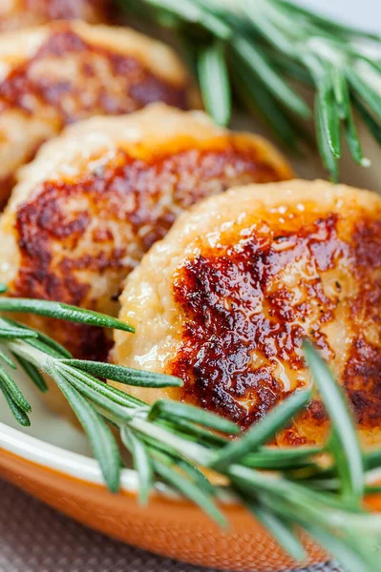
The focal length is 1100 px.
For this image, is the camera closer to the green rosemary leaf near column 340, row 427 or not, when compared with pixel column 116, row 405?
Yes
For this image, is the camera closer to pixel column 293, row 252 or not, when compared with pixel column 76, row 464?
No
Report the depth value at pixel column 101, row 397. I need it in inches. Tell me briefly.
Estimated at 8.5 inches.
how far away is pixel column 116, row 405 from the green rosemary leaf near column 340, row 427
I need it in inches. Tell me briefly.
My estimate is 2.0 inches.
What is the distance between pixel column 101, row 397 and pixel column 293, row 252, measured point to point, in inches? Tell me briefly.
Just about 2.4 inches.
